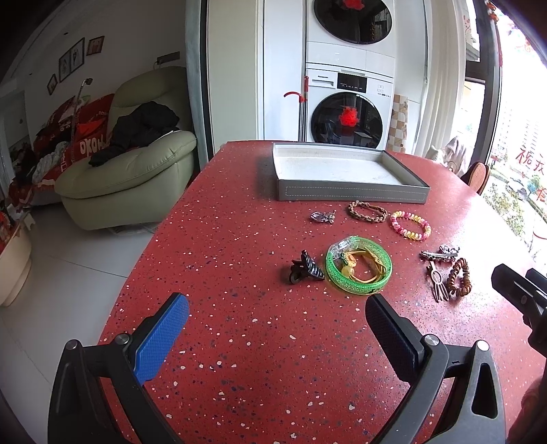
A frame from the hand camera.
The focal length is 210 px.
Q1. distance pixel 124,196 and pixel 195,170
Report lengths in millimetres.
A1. 466

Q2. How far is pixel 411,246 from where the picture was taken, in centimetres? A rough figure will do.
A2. 25

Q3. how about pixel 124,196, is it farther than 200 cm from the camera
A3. No.

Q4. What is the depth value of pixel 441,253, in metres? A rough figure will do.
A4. 0.23

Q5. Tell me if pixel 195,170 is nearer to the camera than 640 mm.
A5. No.

